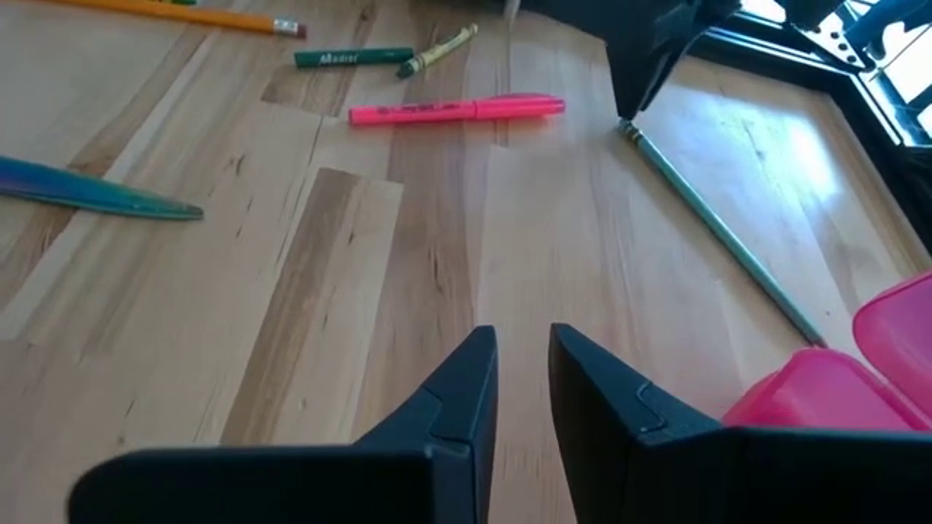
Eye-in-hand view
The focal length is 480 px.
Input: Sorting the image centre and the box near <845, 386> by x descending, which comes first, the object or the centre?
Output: The object.
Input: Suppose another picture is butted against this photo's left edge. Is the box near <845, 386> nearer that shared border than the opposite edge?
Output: No.
